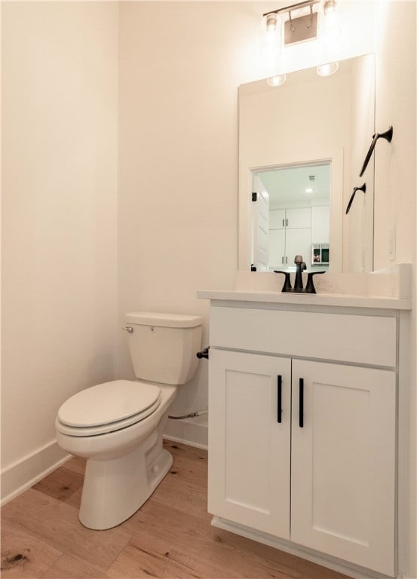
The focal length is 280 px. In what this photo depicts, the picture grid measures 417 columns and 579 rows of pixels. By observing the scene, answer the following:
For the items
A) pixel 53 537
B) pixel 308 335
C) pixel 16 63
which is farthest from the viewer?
pixel 16 63

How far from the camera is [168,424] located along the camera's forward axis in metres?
1.69

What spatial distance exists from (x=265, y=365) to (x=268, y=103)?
1265mm

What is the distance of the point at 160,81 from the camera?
1.68 m

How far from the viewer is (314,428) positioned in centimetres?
85

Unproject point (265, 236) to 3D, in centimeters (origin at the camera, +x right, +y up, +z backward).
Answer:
(28, 26, -141)

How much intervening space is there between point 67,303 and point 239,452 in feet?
3.64

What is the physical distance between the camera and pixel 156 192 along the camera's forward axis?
1.71 metres

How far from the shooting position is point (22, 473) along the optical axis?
1255 millimetres

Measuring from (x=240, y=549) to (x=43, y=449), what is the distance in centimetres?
98

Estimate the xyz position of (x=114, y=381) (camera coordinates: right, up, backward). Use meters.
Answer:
(-0.45, -0.45, -1.37)

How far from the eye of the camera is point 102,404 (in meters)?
1.12

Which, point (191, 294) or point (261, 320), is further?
point (191, 294)

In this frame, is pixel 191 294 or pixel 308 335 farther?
pixel 191 294

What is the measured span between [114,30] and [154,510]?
8.59 ft

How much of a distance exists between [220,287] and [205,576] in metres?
1.12

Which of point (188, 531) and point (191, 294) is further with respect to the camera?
point (191, 294)

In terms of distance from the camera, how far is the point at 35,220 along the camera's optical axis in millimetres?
1318

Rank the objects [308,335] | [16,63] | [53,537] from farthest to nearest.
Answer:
[16,63]
[53,537]
[308,335]

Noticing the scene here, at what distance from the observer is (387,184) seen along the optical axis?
1004 mm

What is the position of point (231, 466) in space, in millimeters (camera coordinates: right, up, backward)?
(79, -601, -962)

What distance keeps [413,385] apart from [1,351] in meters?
1.47

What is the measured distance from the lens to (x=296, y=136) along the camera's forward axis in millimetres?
1342
